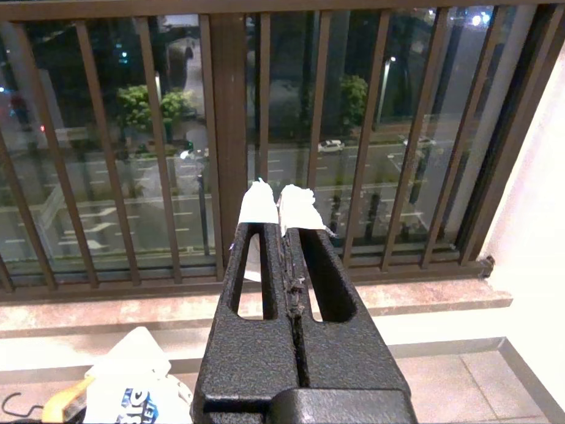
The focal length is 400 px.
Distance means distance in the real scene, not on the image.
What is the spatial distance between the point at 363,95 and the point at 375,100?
0.098ft

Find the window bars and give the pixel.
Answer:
(106, 144)

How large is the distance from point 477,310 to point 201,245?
0.898 meters

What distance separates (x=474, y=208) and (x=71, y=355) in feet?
4.318

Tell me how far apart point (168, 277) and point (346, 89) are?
0.741m

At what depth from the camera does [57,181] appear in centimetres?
97.4

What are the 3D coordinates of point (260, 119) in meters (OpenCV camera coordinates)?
(-0.053, -0.217, 0.930)

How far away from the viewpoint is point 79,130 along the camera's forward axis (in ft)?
2.988

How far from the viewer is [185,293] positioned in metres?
1.200

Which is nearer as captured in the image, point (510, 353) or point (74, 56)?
point (74, 56)

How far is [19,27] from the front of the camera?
75.6 centimetres

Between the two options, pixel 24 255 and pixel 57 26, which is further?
pixel 24 255

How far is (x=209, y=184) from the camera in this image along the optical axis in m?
1.061

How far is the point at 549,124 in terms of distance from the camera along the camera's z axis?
1042mm

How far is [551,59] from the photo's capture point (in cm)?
98.0

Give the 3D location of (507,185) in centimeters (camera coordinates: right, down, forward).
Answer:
(62.9, -7.4, 118.1)

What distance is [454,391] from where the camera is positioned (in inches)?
51.10

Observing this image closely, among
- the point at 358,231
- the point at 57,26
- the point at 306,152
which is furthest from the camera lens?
the point at 358,231
